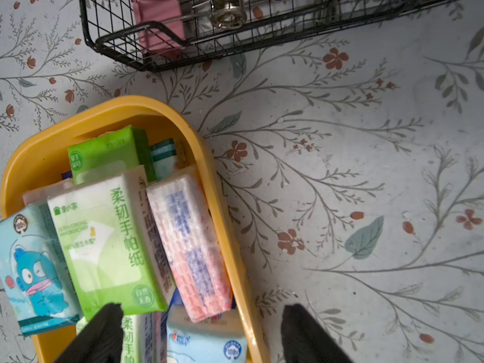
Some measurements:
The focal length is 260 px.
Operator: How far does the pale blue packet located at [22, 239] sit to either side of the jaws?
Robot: Left by 0.114 m.
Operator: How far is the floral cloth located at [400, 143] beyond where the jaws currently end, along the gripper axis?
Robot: 0.106 m.
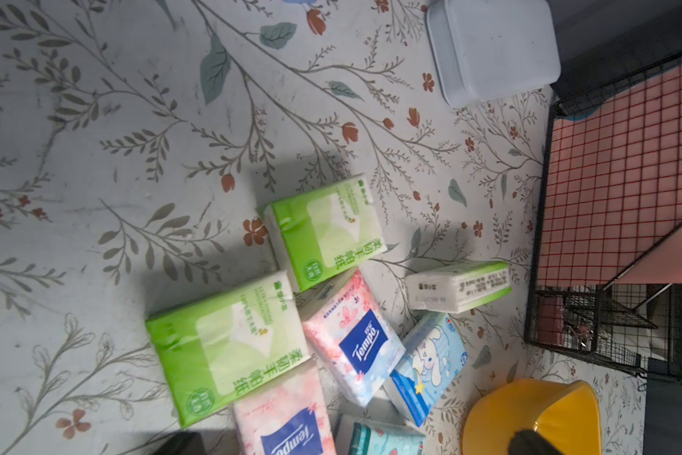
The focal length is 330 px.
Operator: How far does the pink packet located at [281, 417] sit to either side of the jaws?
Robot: Left by 0.038 m.
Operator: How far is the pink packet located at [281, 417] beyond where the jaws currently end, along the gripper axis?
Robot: 0.063 m.
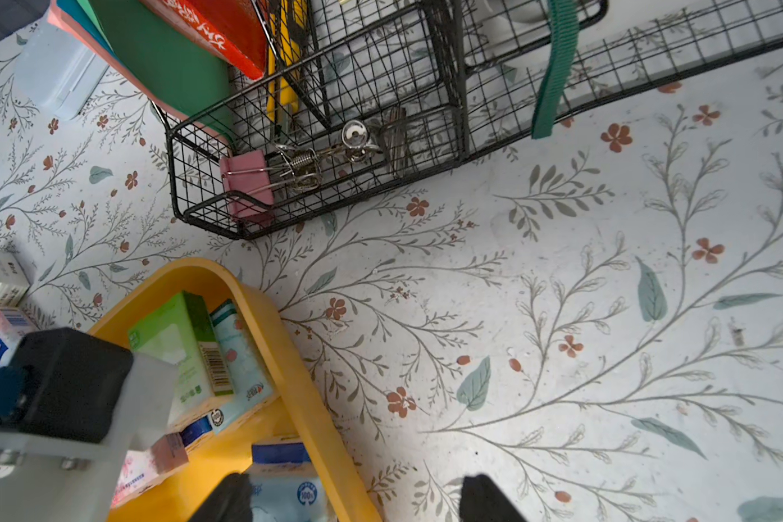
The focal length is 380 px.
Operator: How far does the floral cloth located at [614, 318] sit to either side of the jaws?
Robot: Right by 0.152 m.
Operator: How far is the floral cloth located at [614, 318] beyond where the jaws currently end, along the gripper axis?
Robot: 0.133 m.
